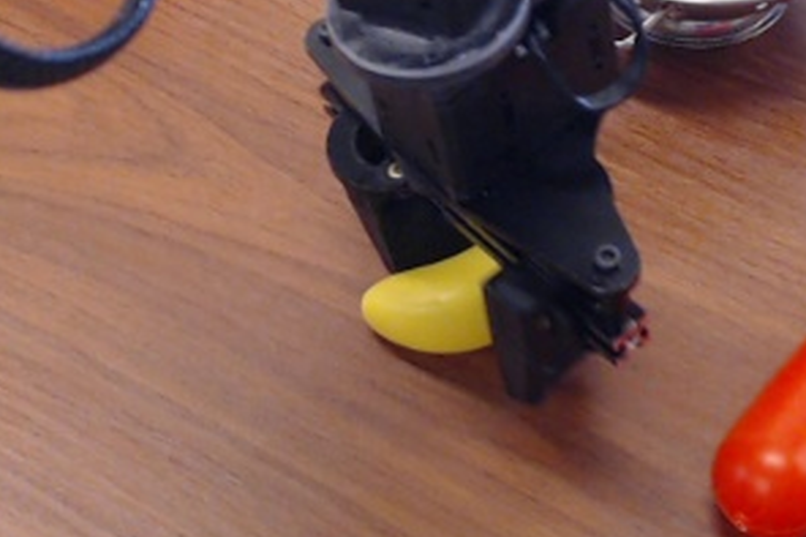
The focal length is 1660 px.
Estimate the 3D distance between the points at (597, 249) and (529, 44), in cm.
4.3
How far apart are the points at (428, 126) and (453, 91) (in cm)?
1.4
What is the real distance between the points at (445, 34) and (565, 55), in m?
0.039
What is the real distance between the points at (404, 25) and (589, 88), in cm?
5.6
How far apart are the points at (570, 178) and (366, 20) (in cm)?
5.9
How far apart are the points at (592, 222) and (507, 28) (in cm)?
4.9
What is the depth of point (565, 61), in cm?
33.6
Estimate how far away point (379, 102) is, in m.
0.342
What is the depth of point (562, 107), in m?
0.345
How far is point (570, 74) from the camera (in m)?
0.341
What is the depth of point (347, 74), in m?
0.369
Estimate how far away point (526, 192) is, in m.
0.341
